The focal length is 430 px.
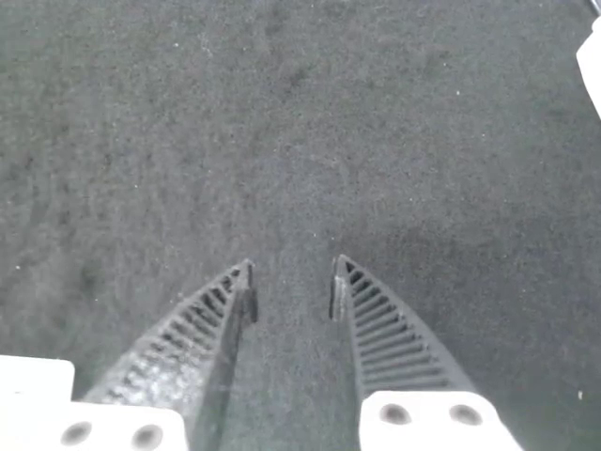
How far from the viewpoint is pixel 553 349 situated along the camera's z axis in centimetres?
14.4

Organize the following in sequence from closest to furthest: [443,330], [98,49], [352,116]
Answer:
1. [443,330]
2. [352,116]
3. [98,49]

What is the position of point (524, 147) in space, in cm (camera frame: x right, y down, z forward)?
(8.6, -2.7, 16.2)

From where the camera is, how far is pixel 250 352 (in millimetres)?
156

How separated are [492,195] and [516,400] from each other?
0.233ft

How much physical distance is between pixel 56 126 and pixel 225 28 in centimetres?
8.6

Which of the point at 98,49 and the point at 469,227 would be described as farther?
the point at 98,49

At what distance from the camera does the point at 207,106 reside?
181 mm

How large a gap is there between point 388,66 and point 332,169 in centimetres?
5.0

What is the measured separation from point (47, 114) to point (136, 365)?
150 mm

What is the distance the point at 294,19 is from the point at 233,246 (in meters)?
0.102

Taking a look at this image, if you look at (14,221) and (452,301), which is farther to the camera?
(14,221)

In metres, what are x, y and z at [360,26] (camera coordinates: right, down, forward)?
(0.027, -0.081, 0.181)

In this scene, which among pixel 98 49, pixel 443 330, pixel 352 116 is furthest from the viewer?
pixel 98 49

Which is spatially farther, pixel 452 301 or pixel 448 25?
pixel 448 25

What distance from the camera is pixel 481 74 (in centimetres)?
17.0

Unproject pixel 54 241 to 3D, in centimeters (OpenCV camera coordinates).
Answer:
(-9.8, 0.9, 17.5)

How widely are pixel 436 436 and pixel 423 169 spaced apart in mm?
111

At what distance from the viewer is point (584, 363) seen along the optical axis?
5.60 inches

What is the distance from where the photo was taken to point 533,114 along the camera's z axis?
0.164 meters

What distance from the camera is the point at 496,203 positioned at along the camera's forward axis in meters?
0.158

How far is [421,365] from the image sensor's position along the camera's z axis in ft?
0.291

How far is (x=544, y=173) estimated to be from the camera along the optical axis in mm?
159
